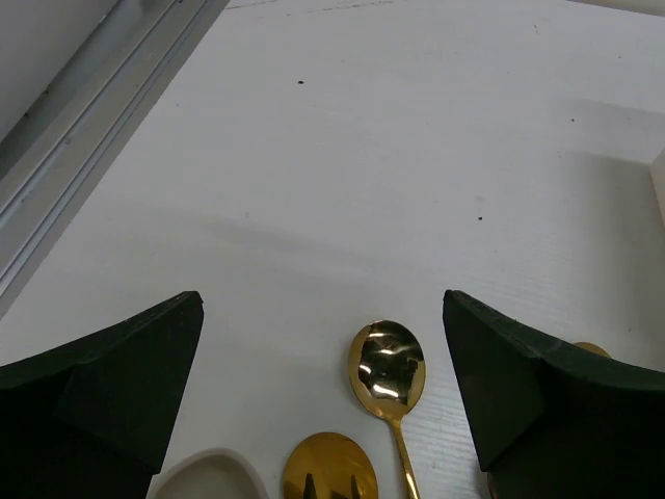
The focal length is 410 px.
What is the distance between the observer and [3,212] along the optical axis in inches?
10.45

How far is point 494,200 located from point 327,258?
0.12m

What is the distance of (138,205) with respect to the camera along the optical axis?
0.25 m

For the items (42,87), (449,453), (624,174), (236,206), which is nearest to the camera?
(449,453)

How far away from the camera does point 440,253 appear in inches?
9.66

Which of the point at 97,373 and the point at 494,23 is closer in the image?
the point at 97,373

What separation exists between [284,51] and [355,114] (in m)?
0.10

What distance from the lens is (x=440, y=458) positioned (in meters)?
0.19

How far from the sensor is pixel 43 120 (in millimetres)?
362

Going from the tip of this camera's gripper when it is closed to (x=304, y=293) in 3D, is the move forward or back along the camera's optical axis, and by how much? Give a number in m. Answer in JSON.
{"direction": "forward", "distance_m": 0.078}

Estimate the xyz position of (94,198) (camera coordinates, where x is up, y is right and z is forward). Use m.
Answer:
(0.036, -0.153, 0.255)

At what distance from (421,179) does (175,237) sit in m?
0.16

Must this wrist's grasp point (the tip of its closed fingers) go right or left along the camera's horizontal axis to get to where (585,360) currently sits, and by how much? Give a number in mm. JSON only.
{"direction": "right", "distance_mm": 56}

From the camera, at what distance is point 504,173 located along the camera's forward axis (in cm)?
28.4

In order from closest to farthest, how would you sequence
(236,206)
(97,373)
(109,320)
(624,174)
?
(97,373) → (109,320) → (236,206) → (624,174)

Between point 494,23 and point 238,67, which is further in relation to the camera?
point 494,23

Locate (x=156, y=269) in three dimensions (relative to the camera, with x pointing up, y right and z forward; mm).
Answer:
(-8, -102, 230)

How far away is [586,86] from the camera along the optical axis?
0.34 metres

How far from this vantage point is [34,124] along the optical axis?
35.9 cm

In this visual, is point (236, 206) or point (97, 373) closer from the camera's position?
point (97, 373)

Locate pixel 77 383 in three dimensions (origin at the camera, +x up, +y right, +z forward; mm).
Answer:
(-26, -52, 81)

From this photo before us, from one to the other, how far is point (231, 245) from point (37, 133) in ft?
0.82

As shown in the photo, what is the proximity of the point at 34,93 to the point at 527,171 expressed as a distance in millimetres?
428

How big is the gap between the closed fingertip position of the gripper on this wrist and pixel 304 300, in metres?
0.08

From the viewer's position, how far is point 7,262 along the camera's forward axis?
0.24m

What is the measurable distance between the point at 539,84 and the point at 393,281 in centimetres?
23.6

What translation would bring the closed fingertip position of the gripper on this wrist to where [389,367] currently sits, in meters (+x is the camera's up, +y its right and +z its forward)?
(-0.036, 0.031, 0.038)
